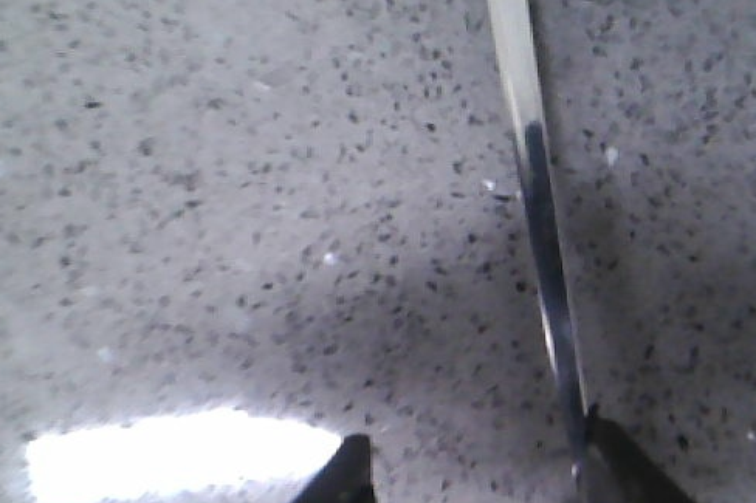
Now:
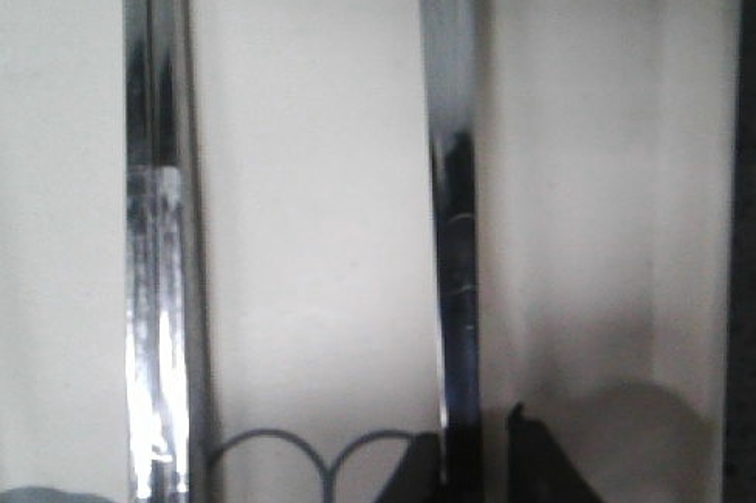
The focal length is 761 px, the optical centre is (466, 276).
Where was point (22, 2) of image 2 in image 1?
out of view
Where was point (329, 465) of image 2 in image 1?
out of view
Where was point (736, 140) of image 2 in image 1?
out of view
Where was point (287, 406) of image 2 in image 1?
out of view
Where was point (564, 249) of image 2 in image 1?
out of view
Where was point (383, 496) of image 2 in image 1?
on the gripper
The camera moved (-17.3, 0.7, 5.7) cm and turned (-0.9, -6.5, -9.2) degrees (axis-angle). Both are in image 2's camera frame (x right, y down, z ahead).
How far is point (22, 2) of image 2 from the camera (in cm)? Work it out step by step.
Match in image 1: out of view, so can't triangulate
Estimated depth: about 13.0 cm
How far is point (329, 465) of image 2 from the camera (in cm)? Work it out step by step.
Match in image 1: out of view, so can't triangulate
Estimated depth: about 13.2 cm
